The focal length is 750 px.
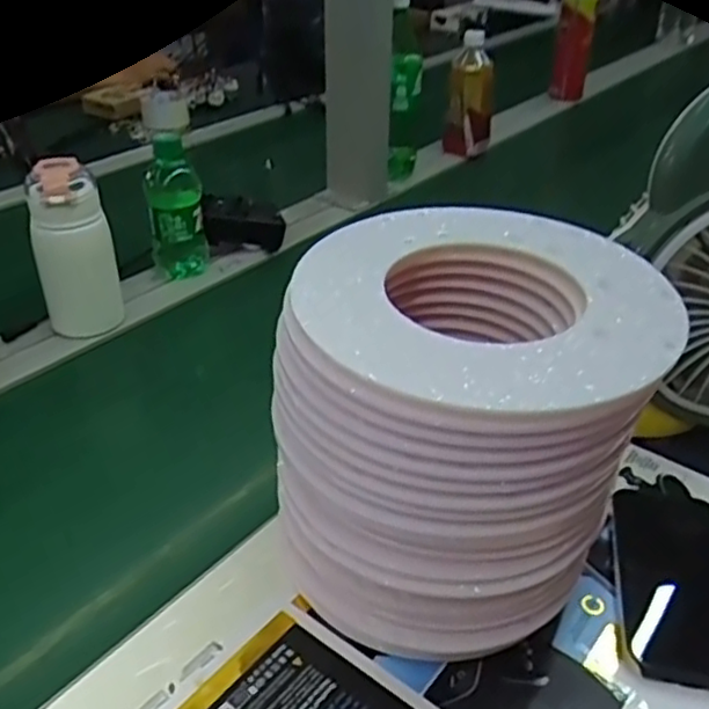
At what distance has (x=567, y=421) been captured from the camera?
1.040 ft

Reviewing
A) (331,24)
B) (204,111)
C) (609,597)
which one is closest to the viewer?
(609,597)

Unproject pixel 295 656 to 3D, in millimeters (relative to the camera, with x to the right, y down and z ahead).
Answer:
(-36, 184, 460)

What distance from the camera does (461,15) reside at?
234.8 cm

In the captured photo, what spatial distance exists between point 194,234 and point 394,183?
17.25 inches

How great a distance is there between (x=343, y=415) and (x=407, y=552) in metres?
0.086

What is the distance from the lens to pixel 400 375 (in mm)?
374

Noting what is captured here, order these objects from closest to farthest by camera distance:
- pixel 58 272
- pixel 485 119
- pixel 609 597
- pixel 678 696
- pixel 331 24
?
pixel 678 696, pixel 609 597, pixel 58 272, pixel 331 24, pixel 485 119

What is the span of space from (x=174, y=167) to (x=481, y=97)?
0.647 metres

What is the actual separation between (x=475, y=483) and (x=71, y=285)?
1.852 feet

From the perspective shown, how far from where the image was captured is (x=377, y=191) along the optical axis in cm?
111.2

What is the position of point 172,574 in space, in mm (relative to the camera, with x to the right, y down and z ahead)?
(-237, 285, 979)

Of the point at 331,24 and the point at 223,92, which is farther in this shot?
the point at 223,92

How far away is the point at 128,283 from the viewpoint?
886 millimetres

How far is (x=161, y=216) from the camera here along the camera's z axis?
0.840m

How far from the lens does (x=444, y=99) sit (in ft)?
4.288

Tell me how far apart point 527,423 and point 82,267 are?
578mm

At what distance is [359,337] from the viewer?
0.377 metres

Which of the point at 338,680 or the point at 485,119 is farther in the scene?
the point at 485,119

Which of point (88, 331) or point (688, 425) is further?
point (88, 331)

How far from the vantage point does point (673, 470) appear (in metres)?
0.606

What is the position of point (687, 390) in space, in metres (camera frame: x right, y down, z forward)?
(0.296, 0.032, 0.669)

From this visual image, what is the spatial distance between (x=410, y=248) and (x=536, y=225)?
0.094 metres
